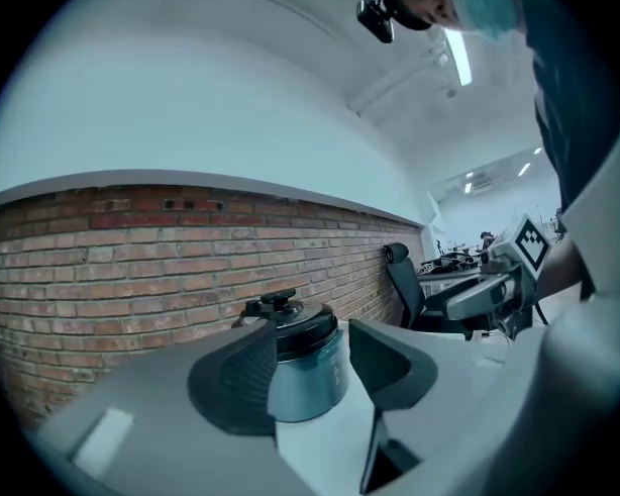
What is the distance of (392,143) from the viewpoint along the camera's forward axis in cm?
223.1

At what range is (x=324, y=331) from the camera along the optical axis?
266 mm

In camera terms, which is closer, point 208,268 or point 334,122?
point 208,268

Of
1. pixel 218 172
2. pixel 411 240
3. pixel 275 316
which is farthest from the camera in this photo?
pixel 411 240

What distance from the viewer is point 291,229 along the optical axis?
742mm

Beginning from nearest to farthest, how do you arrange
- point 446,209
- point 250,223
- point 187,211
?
point 187,211 < point 250,223 < point 446,209

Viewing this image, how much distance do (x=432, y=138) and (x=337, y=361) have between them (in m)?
3.618

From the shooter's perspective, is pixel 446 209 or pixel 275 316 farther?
pixel 446 209

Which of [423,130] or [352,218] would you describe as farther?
[423,130]

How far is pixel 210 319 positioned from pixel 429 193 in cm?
335.1

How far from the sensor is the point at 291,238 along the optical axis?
28.91 inches

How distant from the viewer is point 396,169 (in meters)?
1.829

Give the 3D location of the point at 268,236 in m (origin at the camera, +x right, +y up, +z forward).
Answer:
(-0.185, 0.049, 0.660)

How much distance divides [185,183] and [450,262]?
7.084ft

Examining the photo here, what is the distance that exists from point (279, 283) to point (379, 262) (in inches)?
35.81

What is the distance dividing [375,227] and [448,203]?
556.9 cm

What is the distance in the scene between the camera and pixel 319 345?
24.5 centimetres

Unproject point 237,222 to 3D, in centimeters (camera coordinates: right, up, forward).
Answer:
(-29.7, 10.4, 58.9)

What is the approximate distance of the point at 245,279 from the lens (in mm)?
565

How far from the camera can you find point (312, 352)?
0.776ft

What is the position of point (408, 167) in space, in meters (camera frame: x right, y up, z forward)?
(1.878, 1.546, 2.408)

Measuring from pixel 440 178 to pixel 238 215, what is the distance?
10.350 ft

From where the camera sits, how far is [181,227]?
0.451 meters
